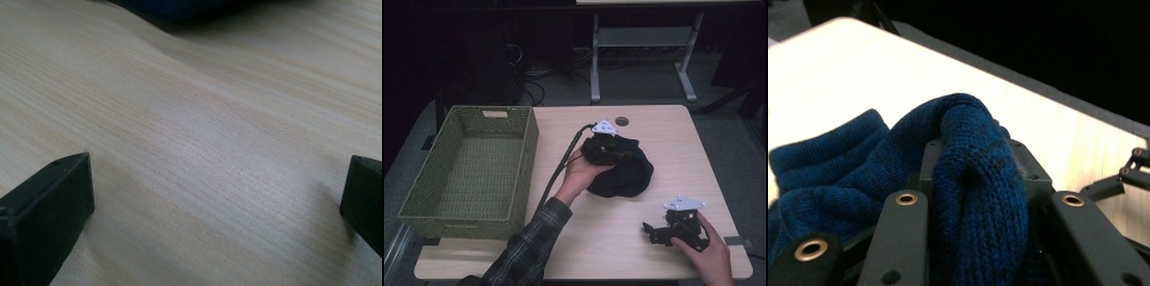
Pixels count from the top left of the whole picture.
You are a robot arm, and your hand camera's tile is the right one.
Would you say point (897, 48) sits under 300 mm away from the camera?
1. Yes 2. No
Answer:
2
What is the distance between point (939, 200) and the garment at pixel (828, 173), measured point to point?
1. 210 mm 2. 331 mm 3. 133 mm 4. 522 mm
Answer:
3
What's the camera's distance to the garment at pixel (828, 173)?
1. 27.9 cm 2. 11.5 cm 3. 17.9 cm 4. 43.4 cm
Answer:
3
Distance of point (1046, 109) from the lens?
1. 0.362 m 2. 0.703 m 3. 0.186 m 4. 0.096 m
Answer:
1
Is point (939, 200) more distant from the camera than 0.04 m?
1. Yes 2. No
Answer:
1
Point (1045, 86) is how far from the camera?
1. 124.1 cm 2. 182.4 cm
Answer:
1
